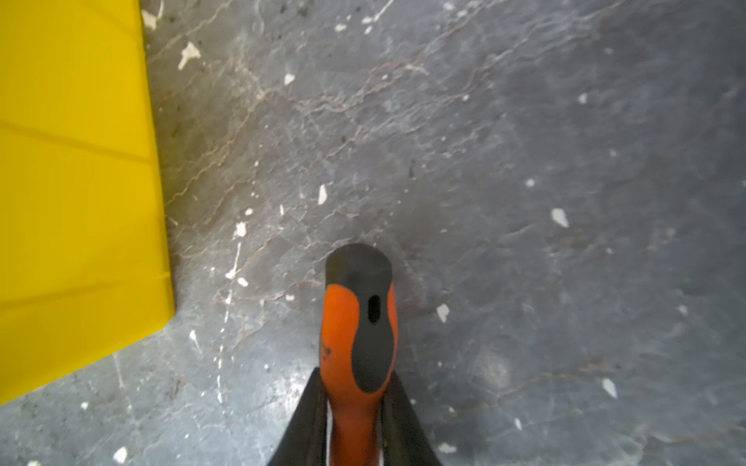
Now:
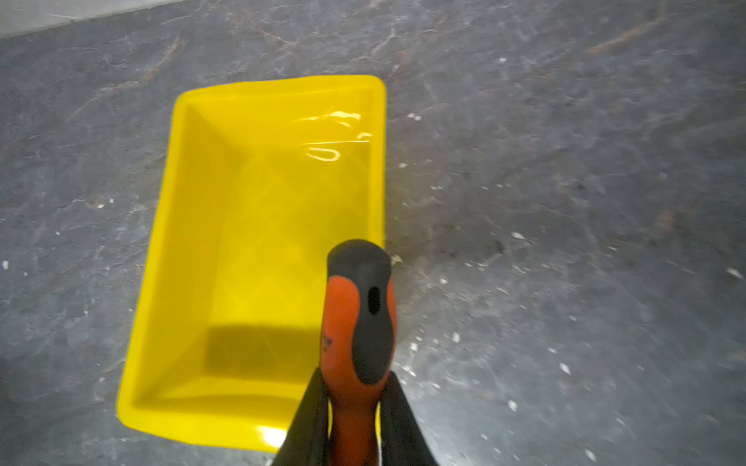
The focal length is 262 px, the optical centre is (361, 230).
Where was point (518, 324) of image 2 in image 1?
[452, 137]
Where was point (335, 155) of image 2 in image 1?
out of view
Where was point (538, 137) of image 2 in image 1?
out of view
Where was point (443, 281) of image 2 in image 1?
[285, 79]
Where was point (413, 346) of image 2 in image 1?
[236, 229]
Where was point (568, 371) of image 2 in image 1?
[566, 219]
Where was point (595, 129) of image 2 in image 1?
out of view
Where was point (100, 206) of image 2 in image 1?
out of view
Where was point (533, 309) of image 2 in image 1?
[485, 97]
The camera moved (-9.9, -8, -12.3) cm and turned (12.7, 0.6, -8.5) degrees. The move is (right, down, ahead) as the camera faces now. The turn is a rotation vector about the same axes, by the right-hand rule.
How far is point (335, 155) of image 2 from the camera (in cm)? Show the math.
Match in image 1: out of view, so can't triangulate
Estimated depth ≈ 27.0 cm
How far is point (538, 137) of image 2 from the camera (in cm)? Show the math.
Match in image 1: out of view, so can't triangulate
Estimated depth ≈ 25.6 cm
